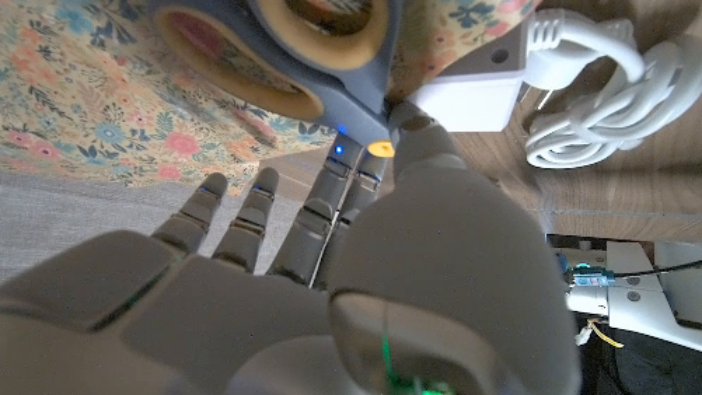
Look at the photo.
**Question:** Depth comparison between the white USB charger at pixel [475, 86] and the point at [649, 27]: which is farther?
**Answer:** The point at [649, 27], by depth.

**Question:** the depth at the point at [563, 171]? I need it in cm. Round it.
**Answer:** The depth is 35 cm.

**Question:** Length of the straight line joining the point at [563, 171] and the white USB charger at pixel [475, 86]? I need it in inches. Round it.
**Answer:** 11 in

